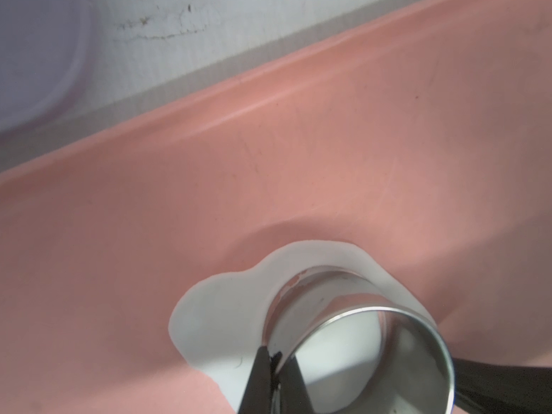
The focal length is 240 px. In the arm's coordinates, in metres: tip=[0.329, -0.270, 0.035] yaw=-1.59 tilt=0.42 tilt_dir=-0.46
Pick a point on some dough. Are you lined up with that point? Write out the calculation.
Dough: pixel (220, 312)
Going straight down, the gripper lands at: (251, 320)
Error right in the image ≈ -0.015 m
Error up in the image ≈ 0.005 m
Image right, in the arm's axes = (cos(yaw), sin(yaw)) = (cos(-1.59), sin(-1.59)) = (-0.019, -1.000)
Image up, in the arm's axes = (-sin(yaw), cos(yaw)) = (1.000, -0.019)
Move = error right * image right + error up * image up = -0.015 * (-0.019, -1.000) + 0.005 * (1.000, -0.019) = (0.005, 0.015) m
Goal = tip + move = (0.329, -0.270) + (0.005, 0.015) = (0.334, -0.255) m
Length of the move = sqrt(0.005^2 + 0.015^2) = 0.016 m
Lined up (within 0.02 m)? 0.016 < 0.02, so yes
